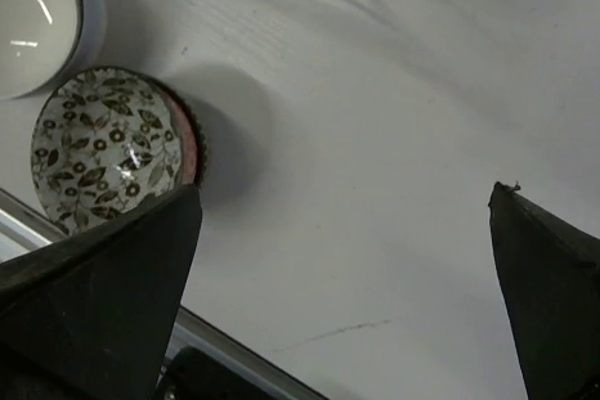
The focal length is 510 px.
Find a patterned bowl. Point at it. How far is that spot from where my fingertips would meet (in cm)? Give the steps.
Where the fingertips would meet: pixel (342, 197), depth ≈ 14.9 cm
Patterned bowl: pixel (113, 140), depth ≈ 36.9 cm
Forward = object depth − fingertip depth = 36.9 − 14.9 = 22.0 cm
Right of the fingertips ≈ -17.5 cm
Down from the fingertips ≈ -1.4 cm
Straight-line distance = √(forward² + right² + down²) = √(22.0² + (-17.5)² + (-1.4)²) = 28.1 cm
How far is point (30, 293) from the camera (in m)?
0.075
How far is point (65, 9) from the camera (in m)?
0.339
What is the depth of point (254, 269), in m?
0.404
